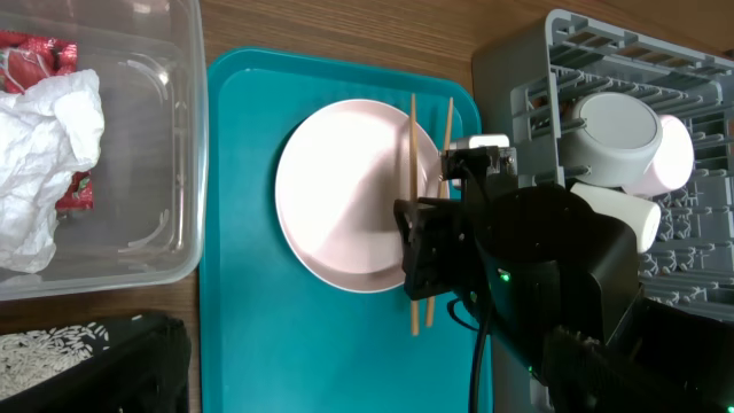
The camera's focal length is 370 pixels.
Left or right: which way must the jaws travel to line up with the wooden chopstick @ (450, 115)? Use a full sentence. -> From the hand's current position, the wooden chopstick @ (450, 115) is to the right.
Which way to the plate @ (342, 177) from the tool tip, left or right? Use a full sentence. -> Aligning the TCP with the plate @ (342, 177) requires a shift to the left.
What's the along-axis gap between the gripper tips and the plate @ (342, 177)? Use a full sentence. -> Along where the gripper points, the separation between its tips and the plate @ (342, 177) is 27.2 cm.
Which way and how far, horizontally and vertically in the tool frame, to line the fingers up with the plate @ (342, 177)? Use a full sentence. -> The in-plane displacement from the gripper axis to the plate @ (342, 177) amounts to 2.5 cm to the left and 6.3 cm down.
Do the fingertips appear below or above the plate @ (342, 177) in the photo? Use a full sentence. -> The fingertips appear below the plate @ (342, 177) in the photo.
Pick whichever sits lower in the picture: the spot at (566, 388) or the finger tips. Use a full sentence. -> The spot at (566, 388) is lower in the picture.
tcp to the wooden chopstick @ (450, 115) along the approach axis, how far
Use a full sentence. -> The fingertips would draw level with the wooden chopstick @ (450, 115) after a forward move of 34.4 cm.
